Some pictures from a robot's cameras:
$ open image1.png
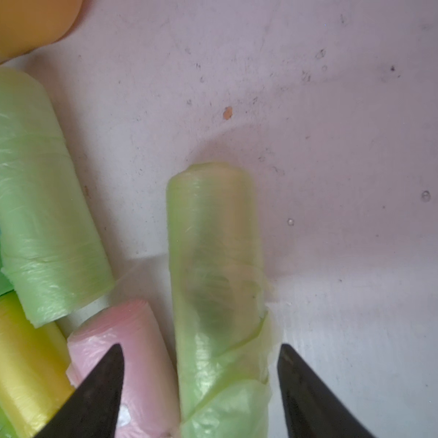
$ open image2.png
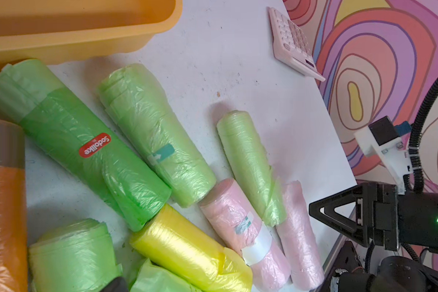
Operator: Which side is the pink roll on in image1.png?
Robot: left
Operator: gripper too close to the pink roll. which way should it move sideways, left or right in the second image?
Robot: left
